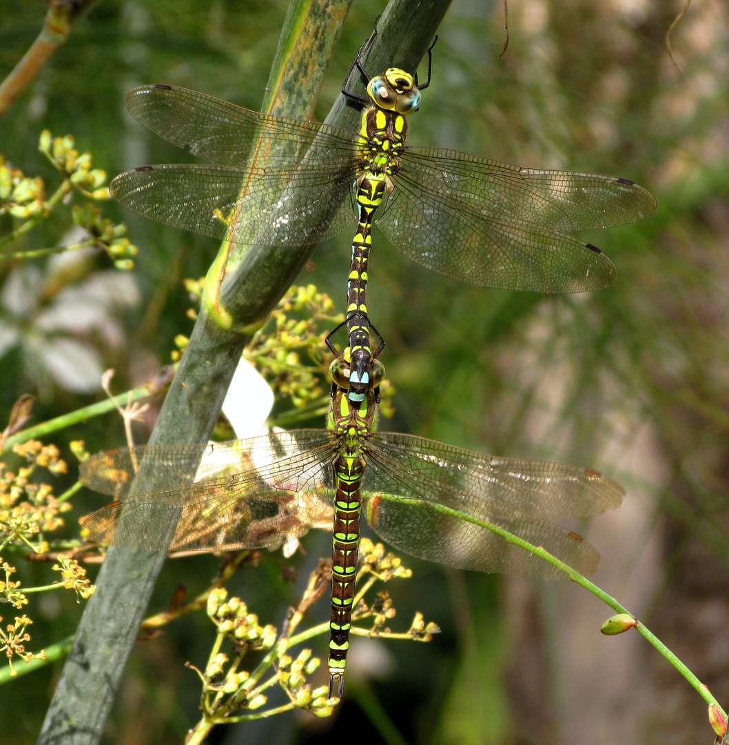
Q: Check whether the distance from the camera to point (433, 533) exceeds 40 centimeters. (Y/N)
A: N
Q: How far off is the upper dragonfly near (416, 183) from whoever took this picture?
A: around 23.6 centimeters
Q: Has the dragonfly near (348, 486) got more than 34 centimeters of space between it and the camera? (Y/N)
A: N
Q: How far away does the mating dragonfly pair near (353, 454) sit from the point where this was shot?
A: around 21.5 centimeters
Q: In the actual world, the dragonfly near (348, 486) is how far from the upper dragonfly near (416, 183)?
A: around 6.7 centimeters
